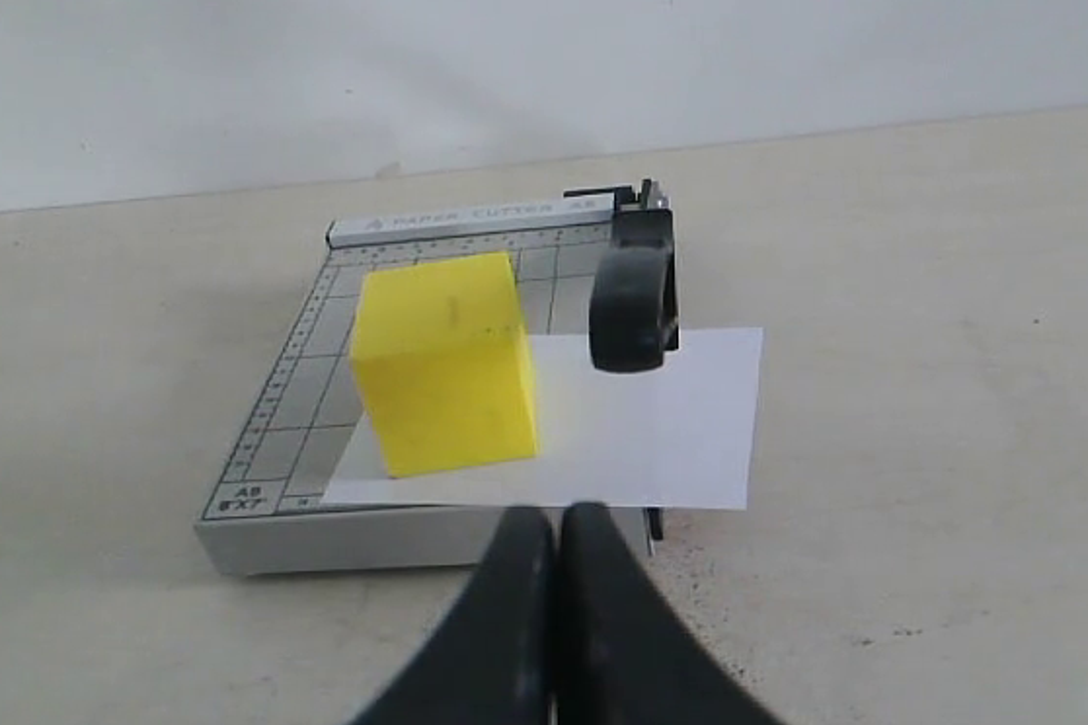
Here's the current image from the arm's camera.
- Which way across the photo must the paper at (661,435) be dragged so that it reaches the yellow cube at (439,342)? Choose right or left.
(A) right
(B) left
- B
- Is the yellow cube at (439,342) too wide to fit between gripper fingers opened all the way to 1.4 inches?
(A) Yes
(B) No
- A
